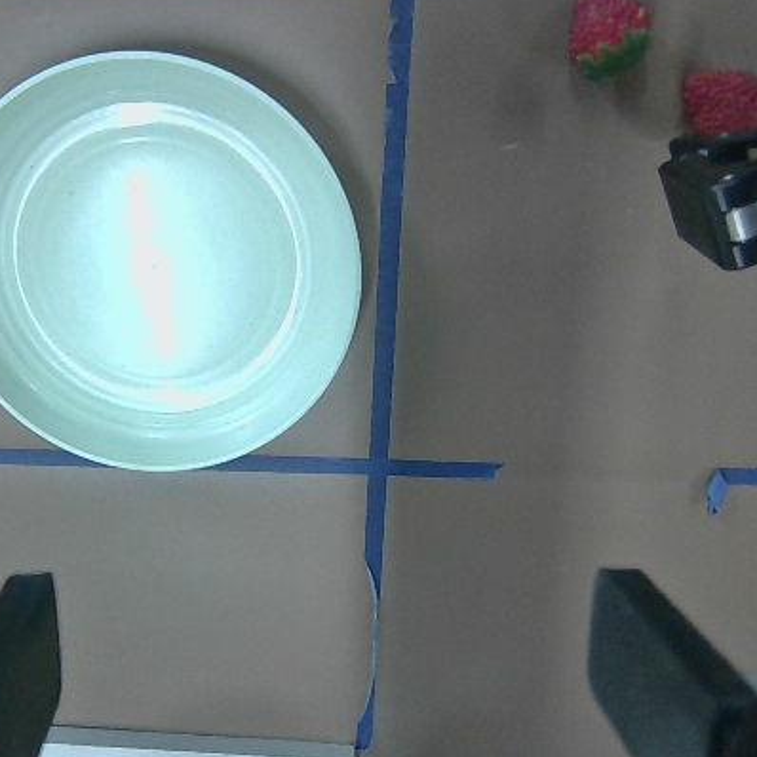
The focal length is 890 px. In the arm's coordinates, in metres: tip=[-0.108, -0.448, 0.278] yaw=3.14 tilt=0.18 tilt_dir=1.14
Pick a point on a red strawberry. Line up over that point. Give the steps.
Red strawberry: pixel (609, 27)
Going straight down, the gripper lands at: (338, 252)
Gap right in the image ≈ 0.105 m
Gap up in the image ≈ 0.092 m
Image right, in the arm's axes = (cos(yaw), sin(yaw)) = (cos(3.14), sin(3.14)) = (-1.000, 0.002)
Image up, in the arm's axes = (-sin(yaw), cos(yaw)) = (-0.002, -1.000)
Move = gap right × image right + gap up × image up = 0.105 × (-1.000, 0.002) + 0.092 × (-0.002, -1.000) = (-0.105, -0.092) m
Target = tip + move = (-0.108, -0.448) + (-0.105, -0.092) = (-0.213, -0.540) m
Length of the move = √((-0.105)² + (-0.092)²) = 0.140 m
Lined up to begin with (within 0.02 m)? 0.140 ≥ 0.02, so no
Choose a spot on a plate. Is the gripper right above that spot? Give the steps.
Plate: pixel (149, 263)
Going straight down, the gripper lands at: (338, 252)
Gap right in the image ≈ -0.089 m
Gap up in the image ≈ -0.007 m
Image right, in the arm's axes = (cos(yaw), sin(yaw)) = (cos(3.14), sin(3.14)) = (-1.000, 0.002)
Image up, in the arm's axes = (-sin(yaw), cos(yaw)) = (-0.002, -1.000)
Move = gap right × image right + gap up × image up = -0.089 × (-1.000, 0.002) + (-0.007) × (-0.002, -1.000) = (0.089, 0.007) m
Target = tip + move = (-0.108, -0.448) + (0.089, 0.007) = (-0.019, -0.441) m
Length of the move = √(0.089² + 0.007²) = 0.089 m
Lined up (within 0.02 m)? 0.089 ≥ 0.02, so no
